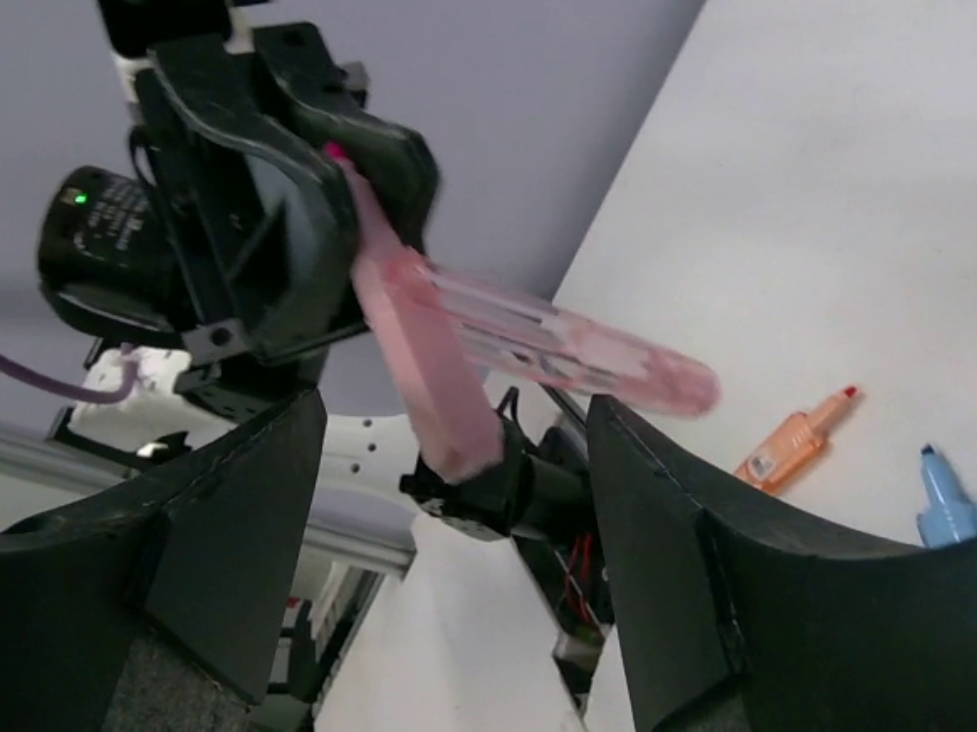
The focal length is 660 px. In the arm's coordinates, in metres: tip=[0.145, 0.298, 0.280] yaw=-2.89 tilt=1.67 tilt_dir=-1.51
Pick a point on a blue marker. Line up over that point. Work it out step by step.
Blue marker: pixel (954, 521)
Spot straight below the gripper: right of the picture
Error right in the picture ≈ -0.015 m
Error up in the picture ≈ 0.066 m
Picture right, in the arm's axes = (cos(yaw), sin(yaw)) = (cos(-2.89), sin(-2.89)) = (-0.969, -0.249)
Picture up, in the arm's axes = (-sin(yaw), cos(yaw)) = (0.249, -0.969)
Move = error right × picture right + error up × picture up = -0.015 × (-0.969, -0.249) + 0.066 × (0.249, -0.969) = (0.031, -0.060) m
Target = tip + move = (0.145, 0.298) + (0.031, -0.060) = (0.176, 0.238) m
Length of the move = √(0.031² + (-0.060)²) = 0.068 m
Lined up before moving (within 0.02 m)? 0.068 ≥ 0.02, so no
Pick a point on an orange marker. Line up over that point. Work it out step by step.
Orange marker: pixel (796, 442)
Spot straight below the gripper: right of the picture
Error right in the picture ≈ -0.063 m
Error up in the picture ≈ 0.147 m
Picture right, in the arm's axes = (cos(yaw), sin(yaw)) = (cos(-2.89), sin(-2.89)) = (-0.969, -0.249)
Picture up, in the arm's axes = (-sin(yaw), cos(yaw)) = (0.249, -0.969)
Move = error right × picture right + error up × picture up = -0.063 × (-0.969, -0.249) + 0.147 × (0.249, -0.969) = (0.098, -0.127) m
Target = tip + move = (0.145, 0.298) + (0.098, -0.127) = (0.243, 0.171) m
Length of the move = √(0.098² + (-0.127)²) = 0.160 m
Lined up before moving (within 0.02 m)? 0.160 ≥ 0.02, so no
